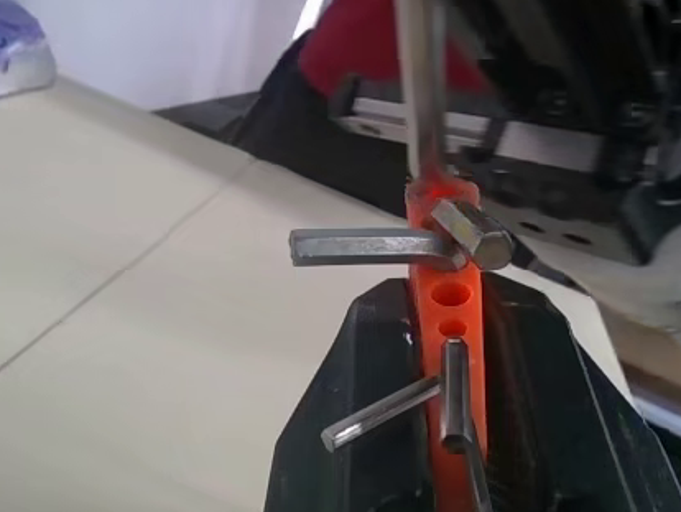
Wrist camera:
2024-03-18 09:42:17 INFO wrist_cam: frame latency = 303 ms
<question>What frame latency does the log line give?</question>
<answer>303 ms</answer>
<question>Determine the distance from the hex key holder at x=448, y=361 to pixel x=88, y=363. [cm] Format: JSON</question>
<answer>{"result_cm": 30.7}</answer>
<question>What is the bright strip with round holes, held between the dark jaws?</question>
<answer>A hex key holder</answer>
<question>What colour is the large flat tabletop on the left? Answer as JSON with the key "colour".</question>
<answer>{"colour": "cream"}</answer>
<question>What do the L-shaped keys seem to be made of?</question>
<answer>Metal</answer>
